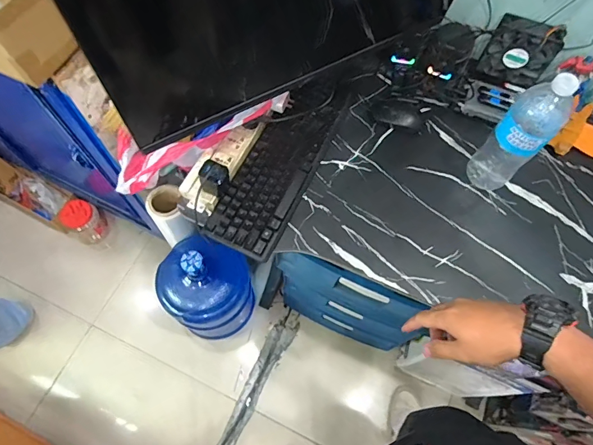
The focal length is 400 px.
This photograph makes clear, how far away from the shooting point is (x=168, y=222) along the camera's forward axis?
3.658ft

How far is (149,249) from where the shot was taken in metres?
1.580

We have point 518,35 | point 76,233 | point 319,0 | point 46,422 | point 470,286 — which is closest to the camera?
point 470,286

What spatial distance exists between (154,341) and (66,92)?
946mm

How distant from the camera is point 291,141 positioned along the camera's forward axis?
78.5 centimetres

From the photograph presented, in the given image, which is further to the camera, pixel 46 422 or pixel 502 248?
pixel 46 422

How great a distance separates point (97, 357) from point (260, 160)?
1.037m

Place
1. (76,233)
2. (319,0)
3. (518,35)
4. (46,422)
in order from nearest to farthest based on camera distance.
(518,35) → (319,0) → (46,422) → (76,233)

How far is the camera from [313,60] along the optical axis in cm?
84.7

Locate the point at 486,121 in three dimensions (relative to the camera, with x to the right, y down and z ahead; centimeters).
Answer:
(39.1, -20.9, 81.8)

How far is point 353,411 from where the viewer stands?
1.341m

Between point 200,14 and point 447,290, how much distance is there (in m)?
0.748

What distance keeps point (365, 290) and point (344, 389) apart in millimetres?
734

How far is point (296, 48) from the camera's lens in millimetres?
856

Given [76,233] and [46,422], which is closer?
[46,422]

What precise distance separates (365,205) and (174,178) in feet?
1.870

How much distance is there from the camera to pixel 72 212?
142.4 cm

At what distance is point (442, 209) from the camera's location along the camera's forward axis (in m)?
0.749

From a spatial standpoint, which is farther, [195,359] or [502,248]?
[195,359]

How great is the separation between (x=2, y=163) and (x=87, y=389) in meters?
0.896

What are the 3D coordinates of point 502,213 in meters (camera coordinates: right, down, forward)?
(0.392, -0.018, 0.754)

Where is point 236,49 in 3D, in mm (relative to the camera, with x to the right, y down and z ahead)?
(-131, -375, 862)

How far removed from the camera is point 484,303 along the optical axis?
17.49 inches
